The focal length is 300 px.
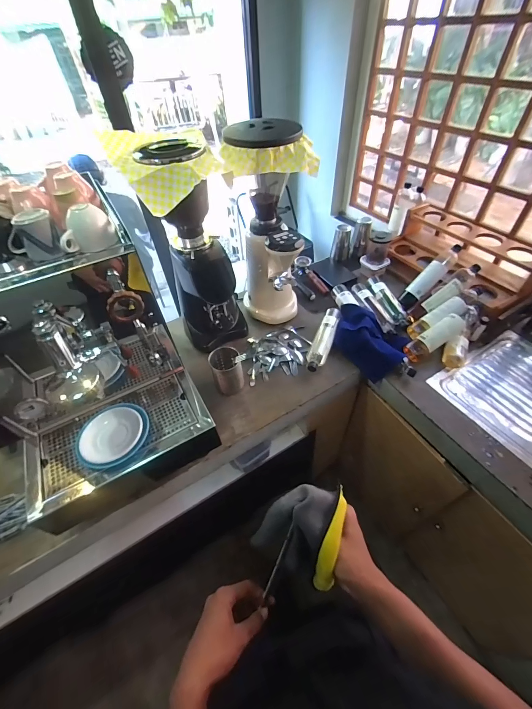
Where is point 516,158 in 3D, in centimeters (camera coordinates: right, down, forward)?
(83.0, -64.9, 98.4)

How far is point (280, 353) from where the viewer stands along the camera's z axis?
3.407 ft

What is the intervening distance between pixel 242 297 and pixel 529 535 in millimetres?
1122

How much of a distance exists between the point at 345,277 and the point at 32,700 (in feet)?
7.173

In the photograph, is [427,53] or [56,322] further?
[427,53]

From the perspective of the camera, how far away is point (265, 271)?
1029mm

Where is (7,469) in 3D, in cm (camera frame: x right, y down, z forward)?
(-73.6, 32.8, 84.6)

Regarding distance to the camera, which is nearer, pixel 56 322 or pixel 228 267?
pixel 56 322

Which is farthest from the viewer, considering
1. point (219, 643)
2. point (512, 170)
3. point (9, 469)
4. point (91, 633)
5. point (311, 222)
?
point (311, 222)

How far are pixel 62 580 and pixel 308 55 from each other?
7.765 feet

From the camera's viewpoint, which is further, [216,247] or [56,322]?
[216,247]

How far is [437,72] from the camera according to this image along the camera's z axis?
1.068 metres

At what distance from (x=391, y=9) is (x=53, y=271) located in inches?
61.59

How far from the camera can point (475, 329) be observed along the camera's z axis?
1.001m

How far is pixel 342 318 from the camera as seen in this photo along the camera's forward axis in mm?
1085

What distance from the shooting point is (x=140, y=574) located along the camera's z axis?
1.528m

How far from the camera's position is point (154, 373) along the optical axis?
0.810 meters

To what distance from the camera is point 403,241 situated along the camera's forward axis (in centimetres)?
129.9

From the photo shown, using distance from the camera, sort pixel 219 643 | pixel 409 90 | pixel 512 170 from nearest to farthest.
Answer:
pixel 219 643
pixel 512 170
pixel 409 90

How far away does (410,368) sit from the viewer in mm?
920

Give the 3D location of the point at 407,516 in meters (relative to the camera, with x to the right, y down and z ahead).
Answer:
(0.547, 0.626, 1.149)

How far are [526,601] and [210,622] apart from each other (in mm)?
960

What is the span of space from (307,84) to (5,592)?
89.06 inches
